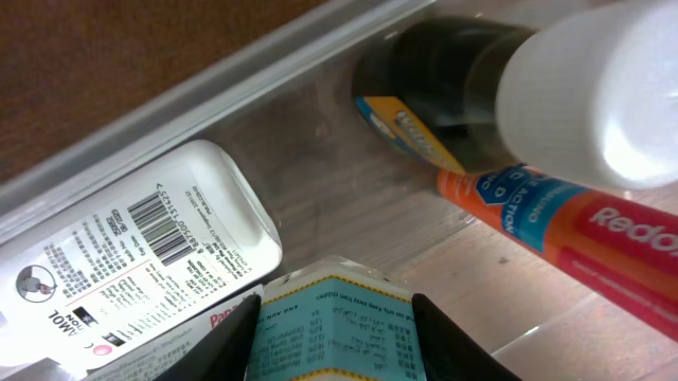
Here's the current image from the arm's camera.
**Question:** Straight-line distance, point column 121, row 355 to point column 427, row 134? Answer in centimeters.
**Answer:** Approx. 14.9 centimetres.

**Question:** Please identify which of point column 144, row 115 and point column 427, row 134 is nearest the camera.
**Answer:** Point column 427, row 134.

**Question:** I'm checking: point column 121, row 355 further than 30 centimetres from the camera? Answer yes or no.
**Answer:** No.

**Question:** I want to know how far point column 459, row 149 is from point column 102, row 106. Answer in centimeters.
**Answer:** Approx. 14.0 centimetres.

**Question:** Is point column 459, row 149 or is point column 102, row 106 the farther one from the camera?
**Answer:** Point column 102, row 106.

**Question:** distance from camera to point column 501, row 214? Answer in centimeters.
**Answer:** Approx. 12.9 centimetres.

